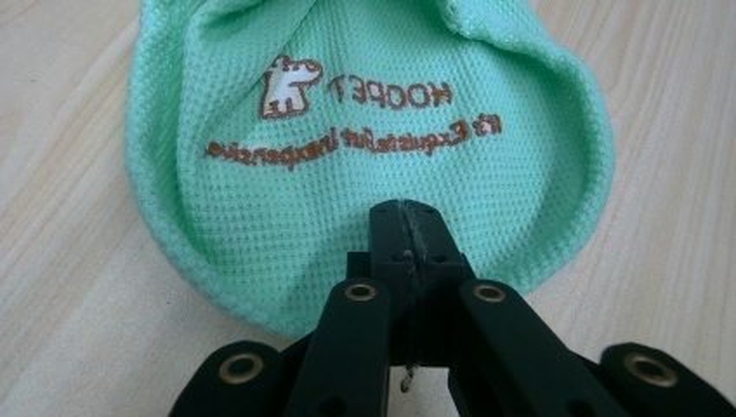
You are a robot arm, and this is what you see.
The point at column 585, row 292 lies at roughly five inches from the camera.
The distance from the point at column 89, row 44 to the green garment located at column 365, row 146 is four inches.
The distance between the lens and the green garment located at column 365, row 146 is five inches.
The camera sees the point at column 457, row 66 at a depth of five inches.
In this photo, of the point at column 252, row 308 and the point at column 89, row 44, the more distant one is the point at column 89, row 44.
